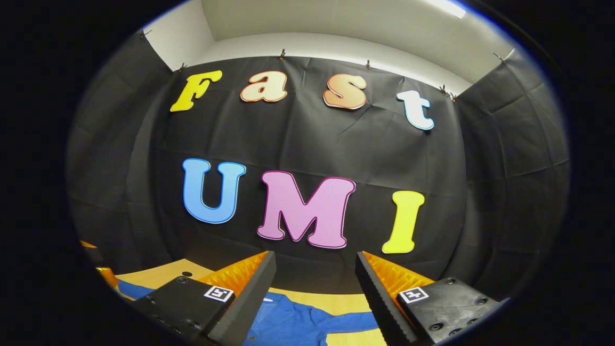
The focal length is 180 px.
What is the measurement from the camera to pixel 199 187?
67.3 centimetres

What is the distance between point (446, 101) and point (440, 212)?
0.91 metres

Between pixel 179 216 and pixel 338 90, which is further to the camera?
pixel 338 90

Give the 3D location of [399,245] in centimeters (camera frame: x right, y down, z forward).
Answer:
(41.5, 37.1, 62.8)

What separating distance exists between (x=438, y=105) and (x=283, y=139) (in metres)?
1.05

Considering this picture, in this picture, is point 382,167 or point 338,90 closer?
point 382,167

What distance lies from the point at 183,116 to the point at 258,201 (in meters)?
0.71

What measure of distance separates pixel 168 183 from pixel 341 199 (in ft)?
2.81

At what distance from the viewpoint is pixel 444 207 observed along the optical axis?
652 mm

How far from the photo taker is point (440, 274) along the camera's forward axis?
57.8 cm

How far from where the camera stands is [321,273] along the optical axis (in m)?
0.64

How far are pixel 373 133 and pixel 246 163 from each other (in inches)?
24.01

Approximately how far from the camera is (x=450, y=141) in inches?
29.27

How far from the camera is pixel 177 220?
0.66 m

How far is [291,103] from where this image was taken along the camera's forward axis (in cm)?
79.0

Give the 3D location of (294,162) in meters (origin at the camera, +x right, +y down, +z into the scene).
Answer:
(-0.053, -0.049, 0.727)

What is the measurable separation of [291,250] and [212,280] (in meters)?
0.65

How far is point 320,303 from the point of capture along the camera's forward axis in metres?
0.55

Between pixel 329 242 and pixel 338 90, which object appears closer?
pixel 329 242

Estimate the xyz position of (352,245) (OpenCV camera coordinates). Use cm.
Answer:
(18.7, 34.5, 64.3)

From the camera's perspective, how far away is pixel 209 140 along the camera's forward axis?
71.9cm
